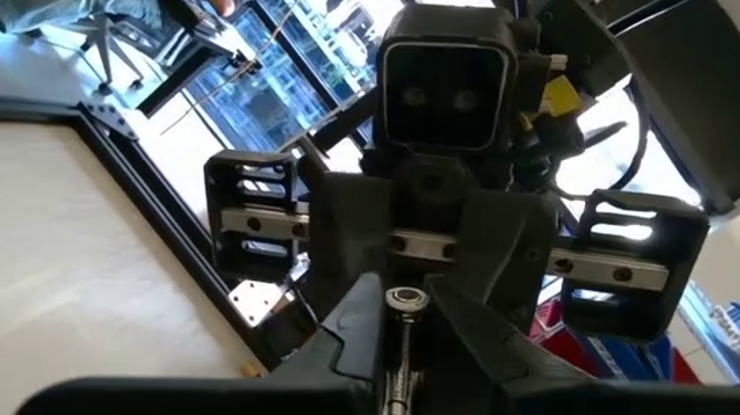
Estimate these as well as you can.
more distant: the spot at <380, 214> or the spot at <556, 105> ... The spot at <556, 105>.
the spot at <326, 30> camera range ... 306 cm.
the spot at <693, 45> range from camera ... 279 cm.
estimated depth of the spot at <188, 242> ... 53 cm.
